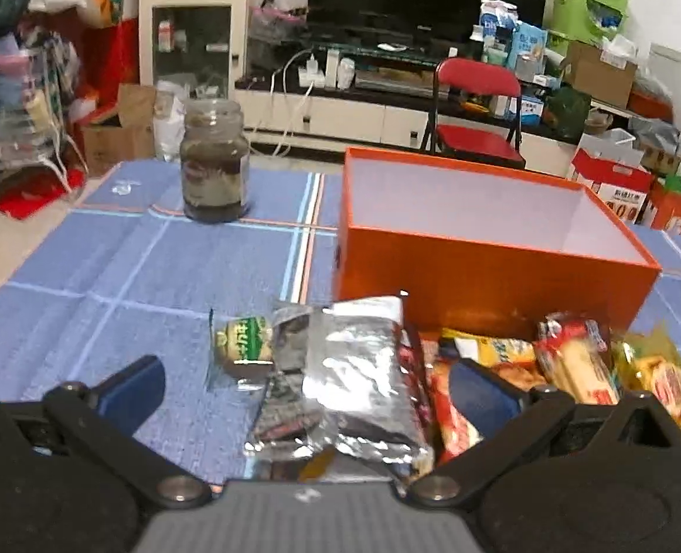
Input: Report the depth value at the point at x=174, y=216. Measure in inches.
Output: Roughly 19.3 inches
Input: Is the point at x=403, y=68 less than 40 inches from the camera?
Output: No
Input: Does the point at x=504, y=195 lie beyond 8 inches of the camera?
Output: Yes
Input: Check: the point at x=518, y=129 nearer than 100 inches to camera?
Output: Yes
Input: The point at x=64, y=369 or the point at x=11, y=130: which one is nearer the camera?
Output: The point at x=64, y=369
